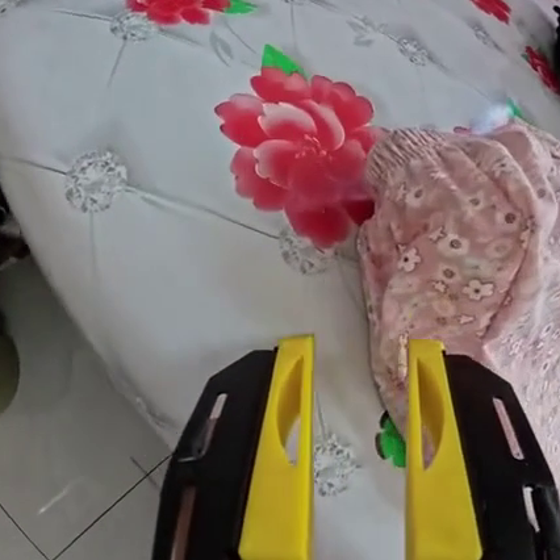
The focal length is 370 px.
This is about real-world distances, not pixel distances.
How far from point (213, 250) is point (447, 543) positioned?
156 mm

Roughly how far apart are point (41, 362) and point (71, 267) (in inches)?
33.32

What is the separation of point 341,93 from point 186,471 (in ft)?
0.786

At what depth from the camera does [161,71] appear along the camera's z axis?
0.199m

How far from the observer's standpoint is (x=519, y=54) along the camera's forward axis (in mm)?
335

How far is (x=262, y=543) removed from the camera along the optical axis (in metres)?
0.058

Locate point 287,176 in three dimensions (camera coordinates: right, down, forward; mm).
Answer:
(3, -57, 203)

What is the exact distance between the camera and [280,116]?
216mm

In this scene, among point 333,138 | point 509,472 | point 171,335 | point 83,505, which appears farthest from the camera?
point 83,505

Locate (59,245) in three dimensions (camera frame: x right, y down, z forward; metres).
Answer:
(-0.111, -0.020, 0.173)

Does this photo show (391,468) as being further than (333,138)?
No

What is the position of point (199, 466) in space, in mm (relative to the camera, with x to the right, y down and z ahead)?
(-20, 41, 77)

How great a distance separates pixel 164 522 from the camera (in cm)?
6.6

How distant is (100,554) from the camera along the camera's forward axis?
726 mm

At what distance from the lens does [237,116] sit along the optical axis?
205mm

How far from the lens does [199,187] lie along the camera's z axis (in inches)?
7.33

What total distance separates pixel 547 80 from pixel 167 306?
483mm

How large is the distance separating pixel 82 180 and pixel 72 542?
3.195ft

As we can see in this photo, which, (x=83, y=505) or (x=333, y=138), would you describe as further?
(x=83, y=505)

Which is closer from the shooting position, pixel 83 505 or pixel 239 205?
pixel 239 205

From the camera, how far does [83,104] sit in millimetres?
182

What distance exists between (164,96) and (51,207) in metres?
0.083

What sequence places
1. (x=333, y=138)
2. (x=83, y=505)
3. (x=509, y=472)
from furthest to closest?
(x=83, y=505), (x=333, y=138), (x=509, y=472)
